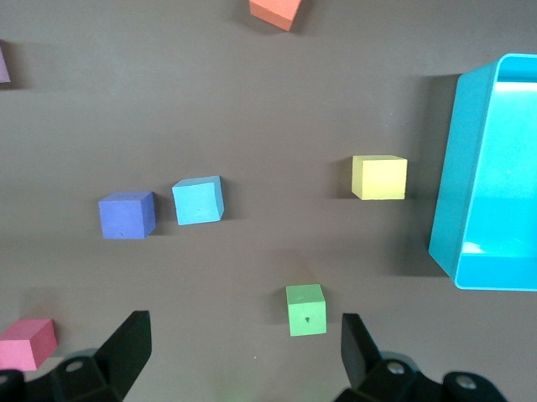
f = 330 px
- Relative to my gripper, is the block seen at (x=127, y=213) on the left or the right?
1: right
2: left
- 2
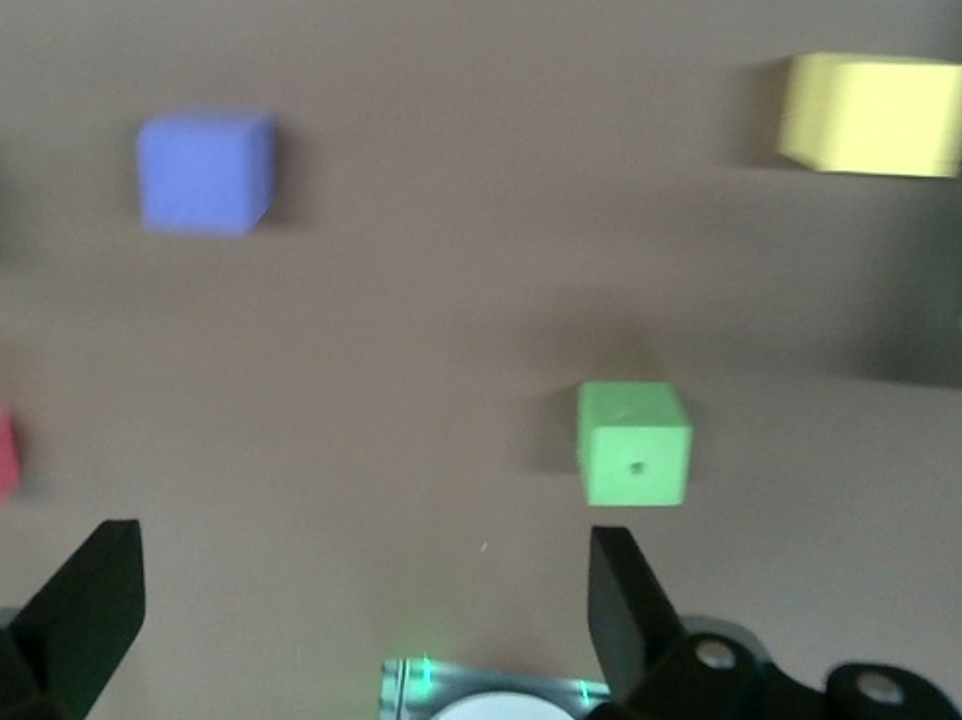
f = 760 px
- Relative to my gripper, is the block seen at (x=860, y=114) on the left or the right?
1: right
2: left
- 1
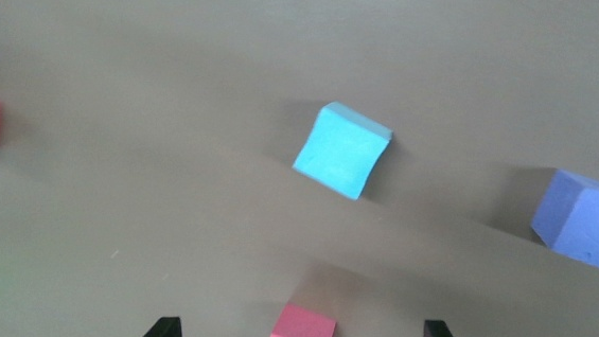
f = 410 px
- Relative to my gripper, is the block seen at (x=591, y=220) on the left or the right?
1: right
2: left
- 1
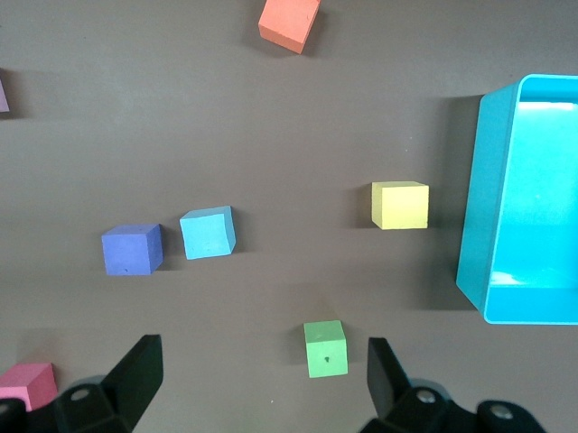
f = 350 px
- Relative to my gripper, is the block seen at (x=131, y=247) on the left or the right?
1: right
2: left
- 2
